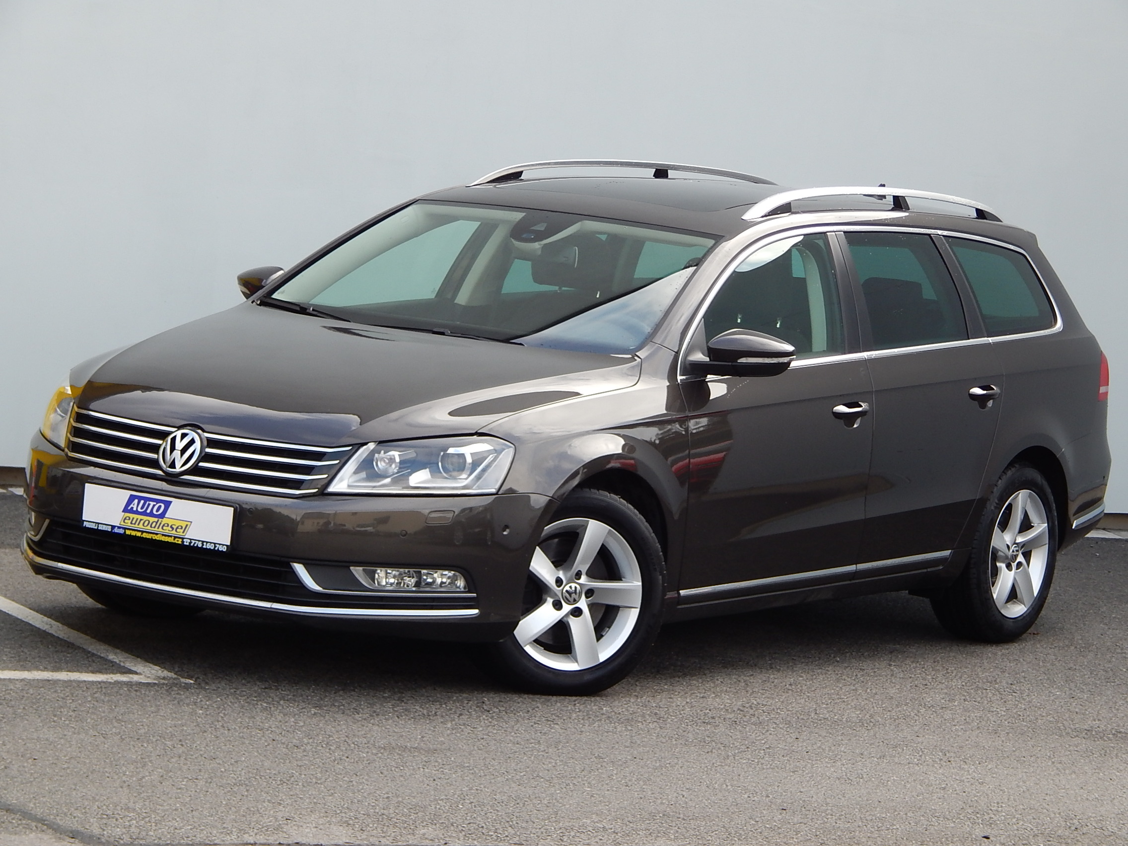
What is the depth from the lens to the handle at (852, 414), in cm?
1346.9
